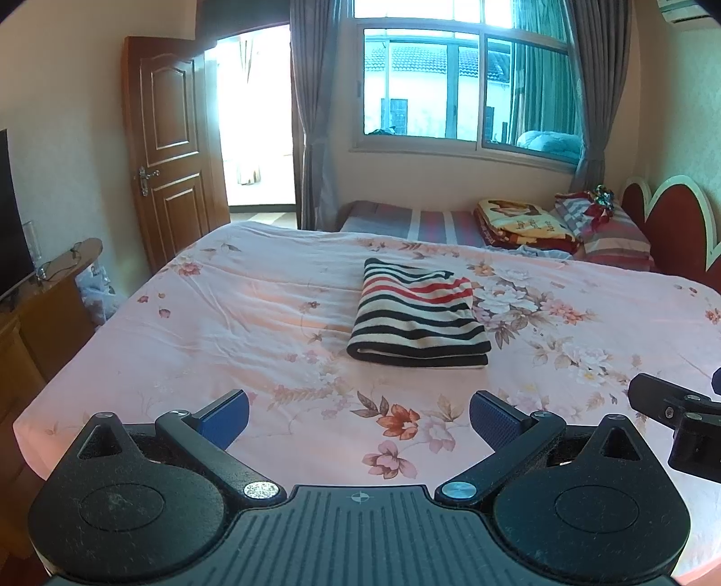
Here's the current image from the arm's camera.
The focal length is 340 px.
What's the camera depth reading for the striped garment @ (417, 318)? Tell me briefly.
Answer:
Looking through the camera, the striped garment @ (417, 318) is about 0.56m away.
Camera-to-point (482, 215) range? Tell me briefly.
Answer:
The z-distance from the camera to point (482, 215) is 1.84m.
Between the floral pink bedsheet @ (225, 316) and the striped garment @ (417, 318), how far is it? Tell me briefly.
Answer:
The distance separating the striped garment @ (417, 318) and the floral pink bedsheet @ (225, 316) is roughly 0.34m.
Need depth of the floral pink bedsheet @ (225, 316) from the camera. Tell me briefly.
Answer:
From the viewpoint of this photo, the floral pink bedsheet @ (225, 316) is 0.57m away.
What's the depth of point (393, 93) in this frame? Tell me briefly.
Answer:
Seen from the camera, point (393, 93) lies at a depth of 2.04m.
